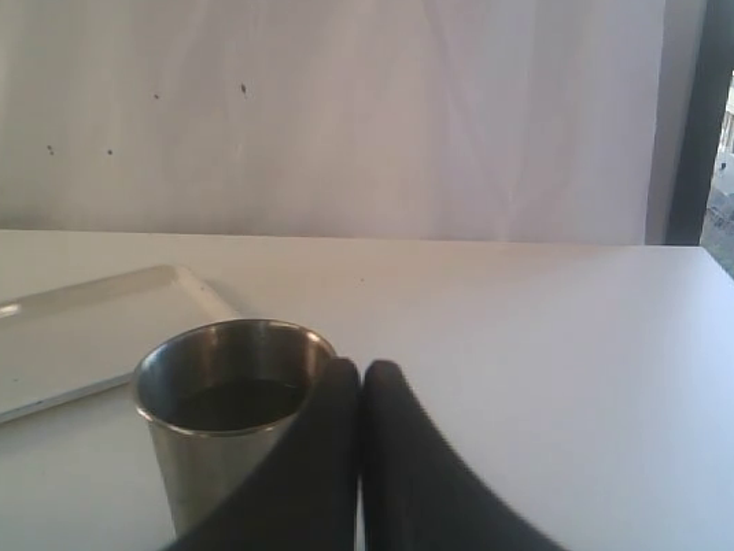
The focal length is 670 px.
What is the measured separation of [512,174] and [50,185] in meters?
0.53

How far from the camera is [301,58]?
26.83 inches

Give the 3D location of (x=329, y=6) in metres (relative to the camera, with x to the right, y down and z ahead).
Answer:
(-0.036, -0.265, 0.656)

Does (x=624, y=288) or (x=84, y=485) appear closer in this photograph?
(x=84, y=485)

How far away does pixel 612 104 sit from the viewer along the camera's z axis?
672mm

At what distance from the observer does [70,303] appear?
62.5cm

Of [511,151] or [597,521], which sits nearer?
[597,521]

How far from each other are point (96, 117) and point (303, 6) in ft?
0.87

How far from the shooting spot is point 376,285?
0.65 metres

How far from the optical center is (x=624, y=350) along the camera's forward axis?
0.54 m

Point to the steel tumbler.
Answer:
(232,421)

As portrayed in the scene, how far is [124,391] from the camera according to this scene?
0.50 m

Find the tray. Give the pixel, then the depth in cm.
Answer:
(54, 339), 56.9 cm

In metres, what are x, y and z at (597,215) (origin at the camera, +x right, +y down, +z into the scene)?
(0.244, -0.064, 0.722)

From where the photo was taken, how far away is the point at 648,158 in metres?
0.69

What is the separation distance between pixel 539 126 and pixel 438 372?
310mm

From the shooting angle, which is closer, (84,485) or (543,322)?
(84,485)

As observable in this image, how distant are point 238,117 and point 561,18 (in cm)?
34.0

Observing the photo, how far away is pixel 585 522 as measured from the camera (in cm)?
37.0
